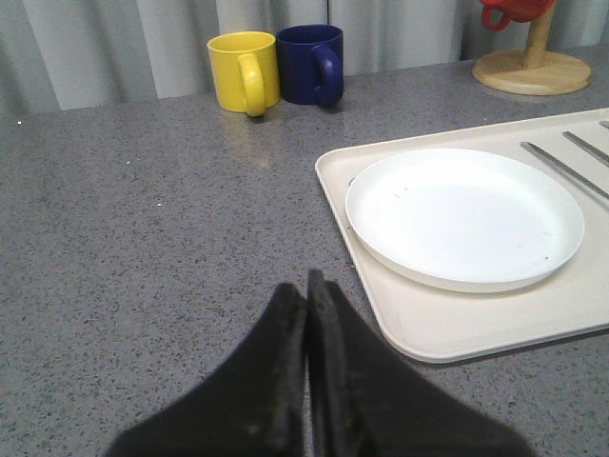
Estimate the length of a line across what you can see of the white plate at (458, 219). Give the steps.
Physical size ~ 17.9 cm
Edge pixels: (349, 220), (583, 220)
Apparent size = 583 - 349 = 234 px
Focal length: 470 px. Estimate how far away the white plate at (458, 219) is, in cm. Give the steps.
Depth = focal length * physical size / apparent size = 470 * 17.9 / 234 = 36.0 cm
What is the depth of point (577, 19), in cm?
71.5
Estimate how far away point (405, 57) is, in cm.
70.5
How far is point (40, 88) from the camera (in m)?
0.678
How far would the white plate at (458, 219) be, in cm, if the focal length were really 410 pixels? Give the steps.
Depth = focal length * physical size / apparent size = 410 * 17.9 / 234 = 31.4 cm
